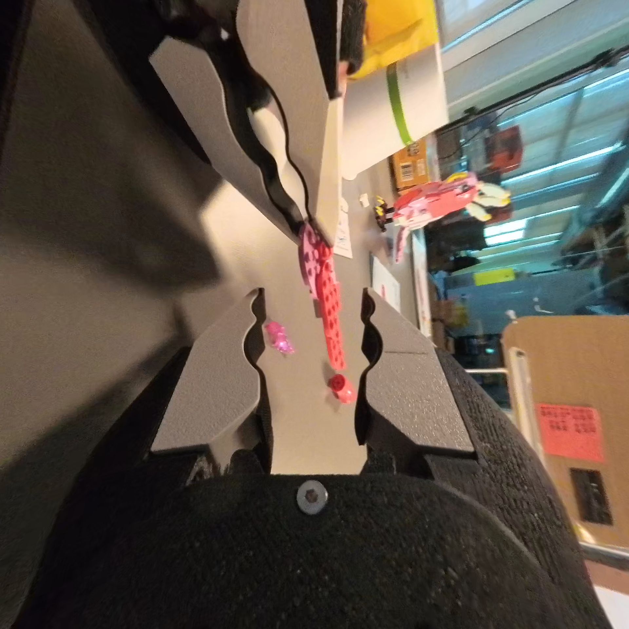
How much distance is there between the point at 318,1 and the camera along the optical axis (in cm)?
8.2

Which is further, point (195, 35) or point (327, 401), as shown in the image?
point (327, 401)

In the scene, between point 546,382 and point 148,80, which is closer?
point 148,80

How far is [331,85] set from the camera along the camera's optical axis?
0.307 feet

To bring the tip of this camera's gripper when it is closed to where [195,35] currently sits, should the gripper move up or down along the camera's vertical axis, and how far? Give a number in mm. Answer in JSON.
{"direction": "up", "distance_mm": 95}

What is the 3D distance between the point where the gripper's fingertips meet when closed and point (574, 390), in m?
0.536

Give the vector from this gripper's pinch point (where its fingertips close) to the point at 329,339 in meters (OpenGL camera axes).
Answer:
(0.009, -0.028, 0.004)

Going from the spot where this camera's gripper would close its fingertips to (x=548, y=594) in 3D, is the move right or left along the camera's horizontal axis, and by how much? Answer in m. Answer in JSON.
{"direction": "right", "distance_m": 0.036}

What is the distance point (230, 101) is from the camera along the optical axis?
0.110 m

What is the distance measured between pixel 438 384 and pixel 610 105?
18.514 feet

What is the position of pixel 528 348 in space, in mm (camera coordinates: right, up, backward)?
(385, -61, -475)

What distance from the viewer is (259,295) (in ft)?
0.405

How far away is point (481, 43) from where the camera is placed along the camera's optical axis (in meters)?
2.593

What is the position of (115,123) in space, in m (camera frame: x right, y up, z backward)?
(-0.082, 0.079, -0.109)

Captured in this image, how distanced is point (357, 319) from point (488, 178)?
456.3 centimetres

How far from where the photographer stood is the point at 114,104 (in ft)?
0.360

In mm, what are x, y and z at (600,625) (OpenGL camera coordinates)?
(43, -46, -39)

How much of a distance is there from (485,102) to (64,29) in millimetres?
4014

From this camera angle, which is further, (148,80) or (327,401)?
(327,401)

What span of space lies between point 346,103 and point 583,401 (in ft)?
1.846

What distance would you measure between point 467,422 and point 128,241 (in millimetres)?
135

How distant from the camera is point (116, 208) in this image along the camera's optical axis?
0.347 ft

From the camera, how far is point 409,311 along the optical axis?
50.9 centimetres

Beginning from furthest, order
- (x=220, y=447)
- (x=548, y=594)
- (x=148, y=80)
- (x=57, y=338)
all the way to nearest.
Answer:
(x=148, y=80)
(x=57, y=338)
(x=220, y=447)
(x=548, y=594)

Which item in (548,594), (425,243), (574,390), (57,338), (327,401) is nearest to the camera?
(548,594)

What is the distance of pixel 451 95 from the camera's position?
276.6cm

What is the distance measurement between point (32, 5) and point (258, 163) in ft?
0.284
